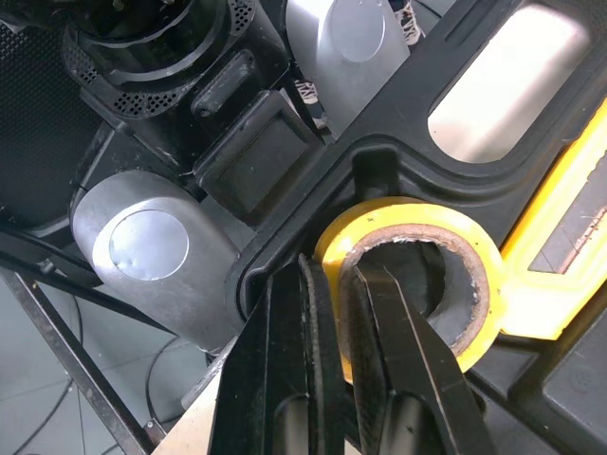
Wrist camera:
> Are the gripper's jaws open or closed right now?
The gripper is slightly open, with one jaw on each side of the tape roll's wall.
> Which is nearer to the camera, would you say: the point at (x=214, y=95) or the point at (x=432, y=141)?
point at (x=432, y=141)
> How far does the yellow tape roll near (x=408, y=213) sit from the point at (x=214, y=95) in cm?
17.5
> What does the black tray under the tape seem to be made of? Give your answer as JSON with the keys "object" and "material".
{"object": "black tray", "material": "plastic"}
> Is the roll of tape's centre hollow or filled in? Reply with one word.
Hollow
